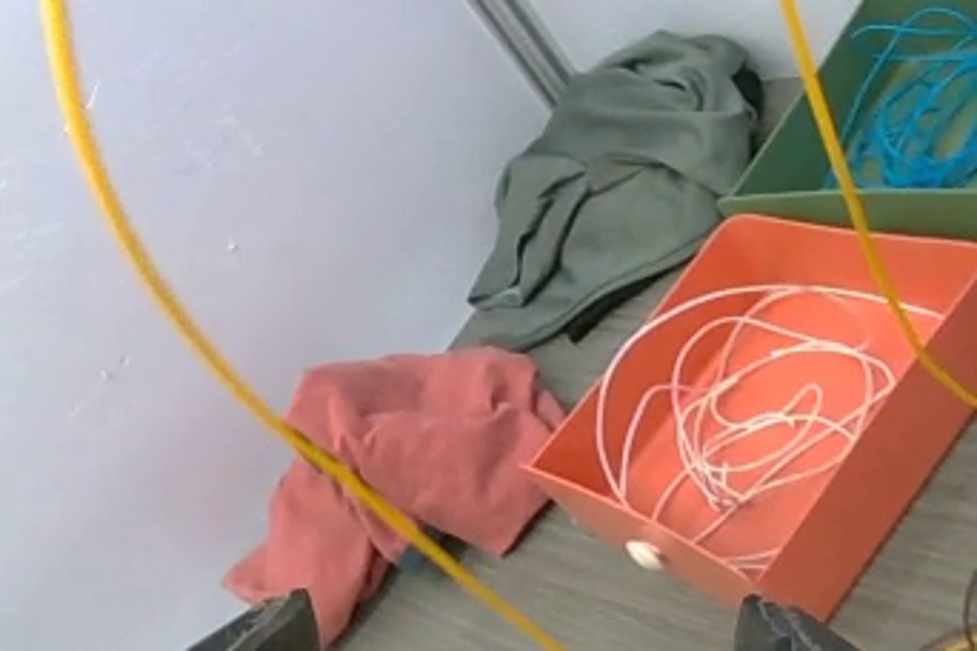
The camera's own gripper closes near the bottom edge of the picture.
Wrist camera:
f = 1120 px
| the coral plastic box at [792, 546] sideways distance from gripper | 108 millimeters to the right. |
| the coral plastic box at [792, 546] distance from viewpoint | 486 millimeters. |
